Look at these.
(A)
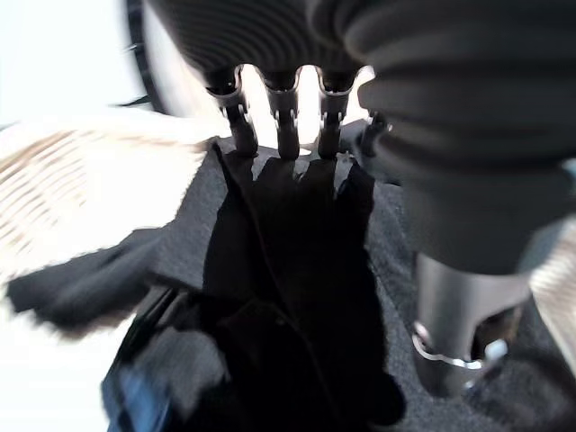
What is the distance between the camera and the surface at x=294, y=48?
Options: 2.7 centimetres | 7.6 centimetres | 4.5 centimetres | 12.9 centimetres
7.6 centimetres
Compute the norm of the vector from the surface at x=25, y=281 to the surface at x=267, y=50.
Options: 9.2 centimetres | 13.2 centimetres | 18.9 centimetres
18.9 centimetres
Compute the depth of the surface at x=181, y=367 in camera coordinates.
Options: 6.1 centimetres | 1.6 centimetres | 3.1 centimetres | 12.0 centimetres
12.0 centimetres
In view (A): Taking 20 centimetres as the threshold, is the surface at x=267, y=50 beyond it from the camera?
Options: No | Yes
No
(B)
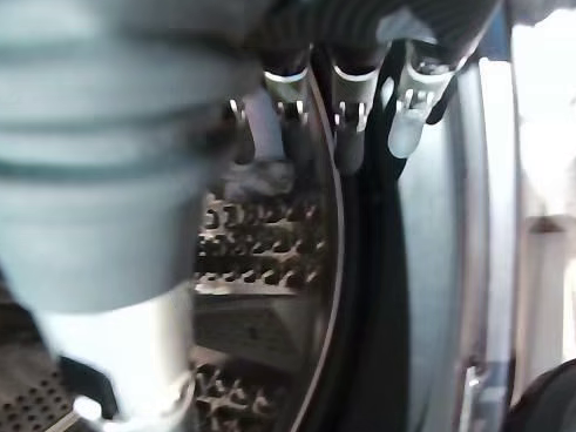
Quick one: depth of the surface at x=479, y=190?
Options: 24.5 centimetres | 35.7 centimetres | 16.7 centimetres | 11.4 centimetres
16.7 centimetres
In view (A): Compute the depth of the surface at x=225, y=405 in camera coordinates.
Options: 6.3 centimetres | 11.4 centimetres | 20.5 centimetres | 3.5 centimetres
11.4 centimetres
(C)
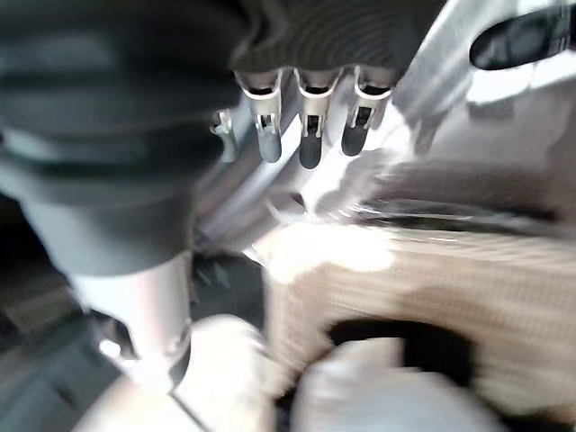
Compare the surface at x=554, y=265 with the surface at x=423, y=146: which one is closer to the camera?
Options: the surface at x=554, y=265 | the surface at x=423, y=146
the surface at x=554, y=265
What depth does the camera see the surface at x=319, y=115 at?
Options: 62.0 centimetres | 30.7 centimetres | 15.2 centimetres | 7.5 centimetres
15.2 centimetres
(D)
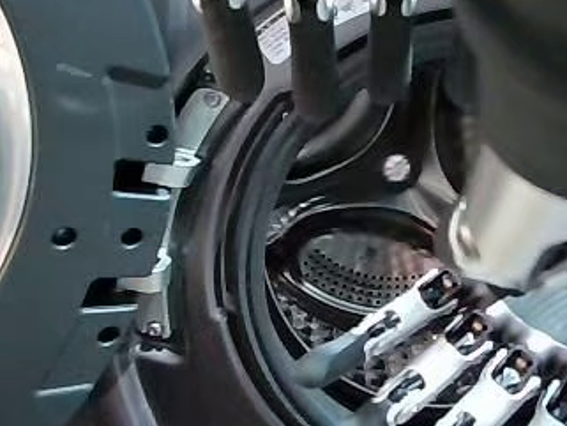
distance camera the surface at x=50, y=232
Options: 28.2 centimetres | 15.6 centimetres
28.2 centimetres
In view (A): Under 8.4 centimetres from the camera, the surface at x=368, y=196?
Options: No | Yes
No
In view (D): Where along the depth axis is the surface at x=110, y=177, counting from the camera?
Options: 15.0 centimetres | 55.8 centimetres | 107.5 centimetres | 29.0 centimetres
29.0 centimetres
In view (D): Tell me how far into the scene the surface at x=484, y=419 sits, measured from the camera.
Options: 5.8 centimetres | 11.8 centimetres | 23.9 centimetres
23.9 centimetres
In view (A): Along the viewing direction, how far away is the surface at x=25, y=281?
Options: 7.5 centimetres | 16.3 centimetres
16.3 centimetres
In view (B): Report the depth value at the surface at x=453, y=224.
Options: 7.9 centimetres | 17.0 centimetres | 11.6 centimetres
17.0 centimetres
